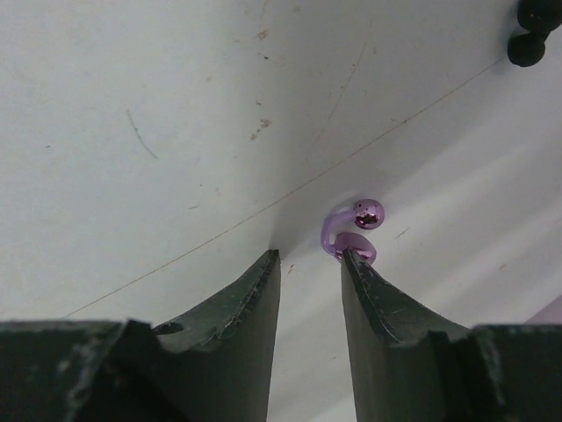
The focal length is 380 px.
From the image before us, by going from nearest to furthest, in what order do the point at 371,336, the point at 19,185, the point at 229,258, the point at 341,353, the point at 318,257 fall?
the point at 371,336
the point at 19,185
the point at 229,258
the point at 318,257
the point at 341,353

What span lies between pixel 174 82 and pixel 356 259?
7.6 cm

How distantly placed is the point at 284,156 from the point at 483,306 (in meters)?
0.30

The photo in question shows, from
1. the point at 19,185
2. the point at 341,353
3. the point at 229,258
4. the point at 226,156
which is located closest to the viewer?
the point at 19,185

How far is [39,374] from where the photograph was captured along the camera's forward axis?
0.03 metres

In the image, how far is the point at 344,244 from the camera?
0.15 m

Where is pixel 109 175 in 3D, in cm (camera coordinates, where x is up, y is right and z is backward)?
(0.9, -4.4, -10.1)

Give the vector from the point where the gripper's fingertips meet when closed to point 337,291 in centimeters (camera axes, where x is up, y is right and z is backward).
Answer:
(-2.4, 1.8, -4.5)

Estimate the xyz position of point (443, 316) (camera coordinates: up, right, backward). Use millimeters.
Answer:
(-87, 135, -301)

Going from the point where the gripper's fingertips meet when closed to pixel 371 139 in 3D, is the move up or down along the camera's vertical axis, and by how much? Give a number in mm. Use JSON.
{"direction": "up", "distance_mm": 44}

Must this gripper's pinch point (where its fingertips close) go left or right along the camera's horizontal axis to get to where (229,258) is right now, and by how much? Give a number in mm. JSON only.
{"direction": "left", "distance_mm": 30}

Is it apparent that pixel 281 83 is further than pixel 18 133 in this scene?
Yes

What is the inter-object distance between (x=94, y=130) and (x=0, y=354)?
0.227 feet

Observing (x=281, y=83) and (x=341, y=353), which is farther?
(x=341, y=353)

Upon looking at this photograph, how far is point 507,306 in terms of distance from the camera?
0.38 meters

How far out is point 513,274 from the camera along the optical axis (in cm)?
32.0

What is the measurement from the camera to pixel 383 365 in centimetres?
6.0

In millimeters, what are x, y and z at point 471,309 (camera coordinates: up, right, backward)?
(-88, 172, -326)

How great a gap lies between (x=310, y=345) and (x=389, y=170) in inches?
4.69

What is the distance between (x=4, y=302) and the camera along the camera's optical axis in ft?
0.36

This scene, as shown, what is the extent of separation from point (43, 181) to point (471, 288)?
0.967 feet

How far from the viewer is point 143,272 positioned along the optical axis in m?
0.13

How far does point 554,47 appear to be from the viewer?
151 millimetres

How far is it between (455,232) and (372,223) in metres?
0.09

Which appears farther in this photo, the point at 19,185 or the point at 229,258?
the point at 229,258

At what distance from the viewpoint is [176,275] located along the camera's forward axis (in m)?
0.14

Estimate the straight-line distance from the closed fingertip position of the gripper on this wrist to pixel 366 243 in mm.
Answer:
26
